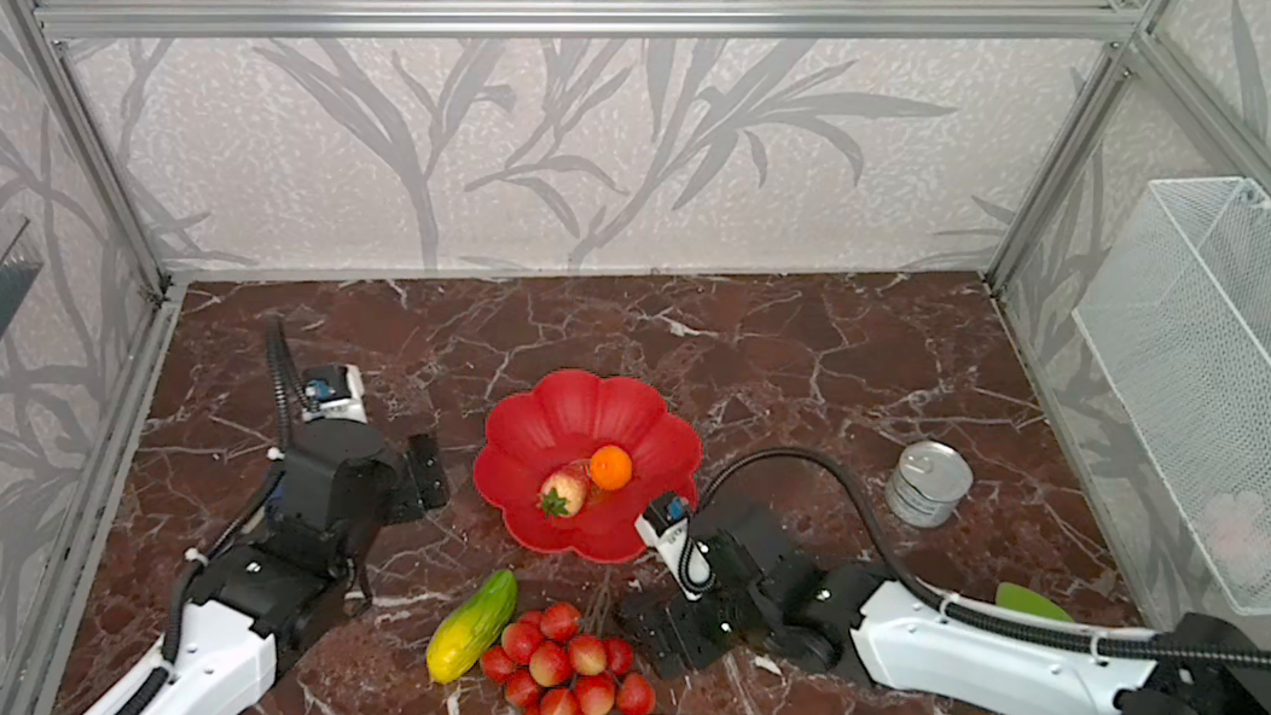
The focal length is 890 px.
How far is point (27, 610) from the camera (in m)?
0.982
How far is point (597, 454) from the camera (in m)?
1.012
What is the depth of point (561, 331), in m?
1.180
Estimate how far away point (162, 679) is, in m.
0.508
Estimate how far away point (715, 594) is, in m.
0.770
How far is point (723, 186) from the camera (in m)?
1.180
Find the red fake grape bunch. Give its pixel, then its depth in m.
(557, 681), 0.832 m
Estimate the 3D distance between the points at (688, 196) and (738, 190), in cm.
6.7
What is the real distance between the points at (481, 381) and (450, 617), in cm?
33.1
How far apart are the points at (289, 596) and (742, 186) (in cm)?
83.2
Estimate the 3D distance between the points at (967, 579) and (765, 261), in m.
0.511
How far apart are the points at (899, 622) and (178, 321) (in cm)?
97.0
